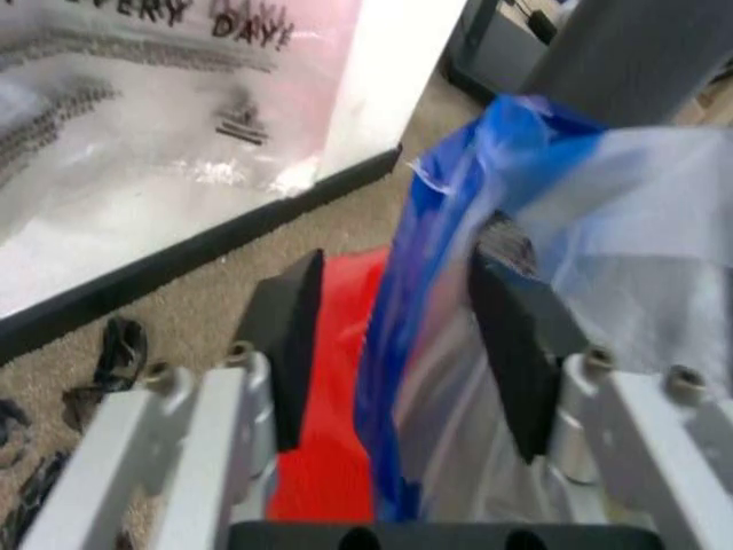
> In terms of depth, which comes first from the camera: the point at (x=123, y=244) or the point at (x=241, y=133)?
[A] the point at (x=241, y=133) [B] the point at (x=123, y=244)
A
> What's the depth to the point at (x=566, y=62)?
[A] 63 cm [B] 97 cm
A
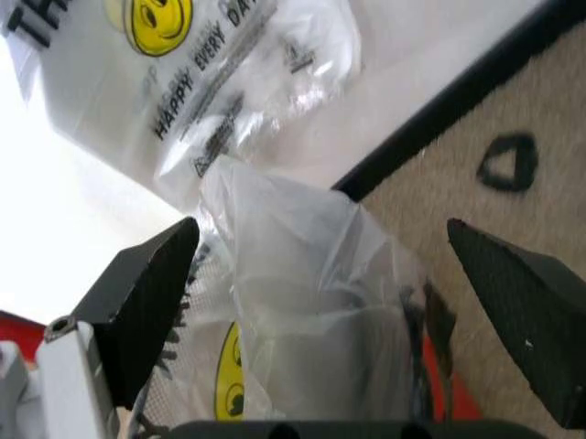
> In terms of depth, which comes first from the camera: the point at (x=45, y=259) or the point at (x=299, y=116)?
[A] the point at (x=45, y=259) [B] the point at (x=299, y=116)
B
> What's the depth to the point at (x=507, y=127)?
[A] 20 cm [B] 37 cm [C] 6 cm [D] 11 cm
B
